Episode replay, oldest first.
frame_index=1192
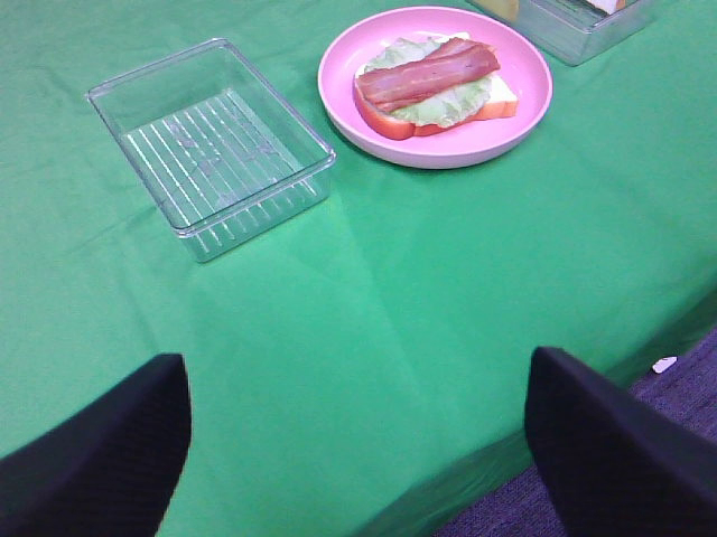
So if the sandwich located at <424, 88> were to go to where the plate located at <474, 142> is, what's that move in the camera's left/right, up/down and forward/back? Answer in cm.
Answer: Right: 4.5 cm, down: 4.8 cm and back: 0.1 cm
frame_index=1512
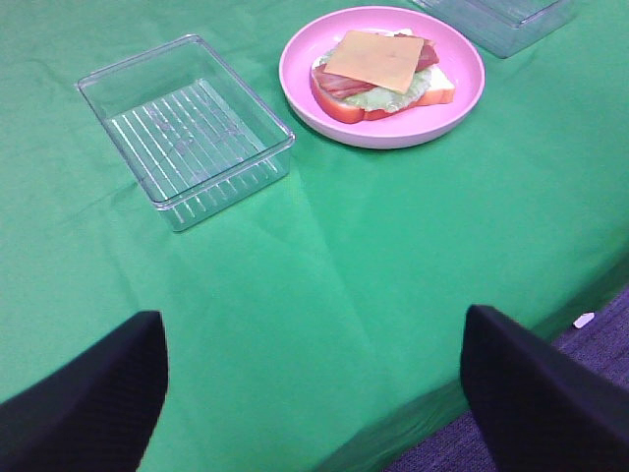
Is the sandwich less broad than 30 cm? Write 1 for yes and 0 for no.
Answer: 1
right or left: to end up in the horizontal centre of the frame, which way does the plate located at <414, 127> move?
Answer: Left
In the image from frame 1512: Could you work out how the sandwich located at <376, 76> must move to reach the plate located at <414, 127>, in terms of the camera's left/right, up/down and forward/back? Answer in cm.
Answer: Right: 3.7 cm, down: 5.2 cm and back: 0.4 cm
